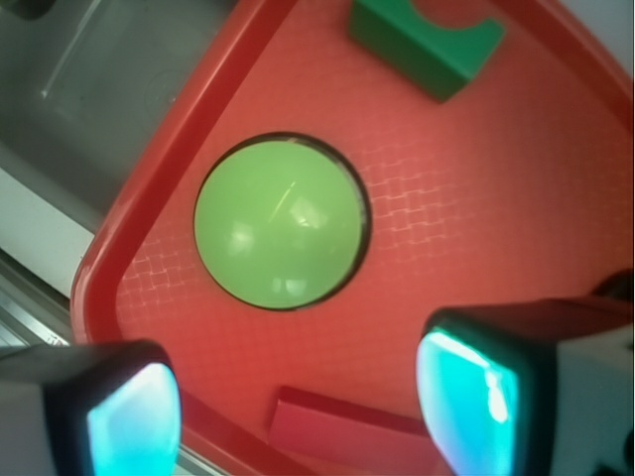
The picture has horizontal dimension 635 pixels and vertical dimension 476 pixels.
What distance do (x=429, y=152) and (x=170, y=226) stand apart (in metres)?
0.139

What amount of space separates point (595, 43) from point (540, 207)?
0.088 m

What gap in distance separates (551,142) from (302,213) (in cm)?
13.8

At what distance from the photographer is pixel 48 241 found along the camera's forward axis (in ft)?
0.592

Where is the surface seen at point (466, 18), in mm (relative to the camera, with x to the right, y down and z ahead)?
(83, -113, 154)

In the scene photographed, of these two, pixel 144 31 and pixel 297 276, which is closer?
pixel 297 276

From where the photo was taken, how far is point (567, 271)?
0.167 metres

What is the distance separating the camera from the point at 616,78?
0.476ft

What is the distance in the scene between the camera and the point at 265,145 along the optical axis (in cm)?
13.2

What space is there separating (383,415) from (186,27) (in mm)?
251

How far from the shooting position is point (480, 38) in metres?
0.127

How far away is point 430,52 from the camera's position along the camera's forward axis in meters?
0.131

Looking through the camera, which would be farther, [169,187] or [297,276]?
[169,187]

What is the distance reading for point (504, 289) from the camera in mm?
169

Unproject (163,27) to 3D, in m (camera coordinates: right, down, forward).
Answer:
(-0.084, -0.131, 0.189)

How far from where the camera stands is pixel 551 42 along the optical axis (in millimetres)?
151

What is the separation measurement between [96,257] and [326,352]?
128mm

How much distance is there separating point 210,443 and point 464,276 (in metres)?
0.163

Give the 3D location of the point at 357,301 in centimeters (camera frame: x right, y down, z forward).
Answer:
(2.9, 3.1, 17.2)

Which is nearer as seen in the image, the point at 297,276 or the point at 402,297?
the point at 297,276

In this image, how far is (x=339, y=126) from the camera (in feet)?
0.533
